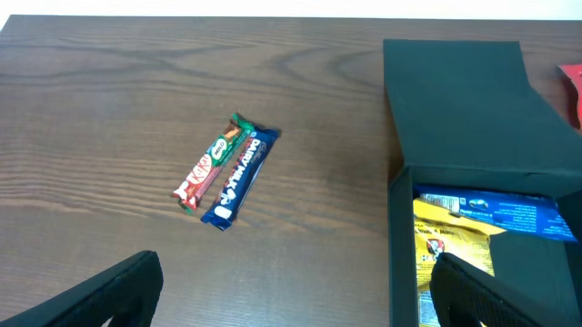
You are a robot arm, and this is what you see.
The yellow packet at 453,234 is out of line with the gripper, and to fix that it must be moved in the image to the left.
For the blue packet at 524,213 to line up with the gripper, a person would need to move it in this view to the left.
